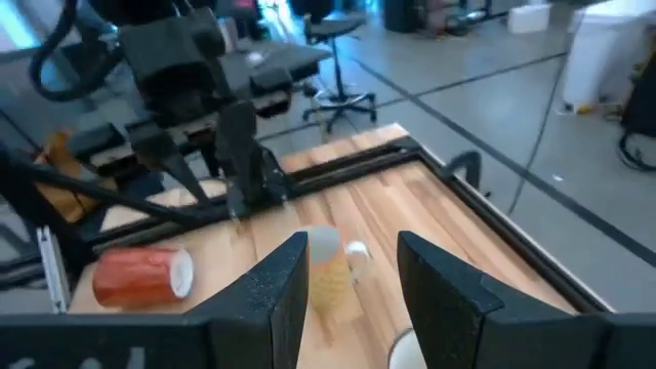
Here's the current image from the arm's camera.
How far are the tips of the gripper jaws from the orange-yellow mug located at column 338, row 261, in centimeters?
roughly 32.7 centimeters
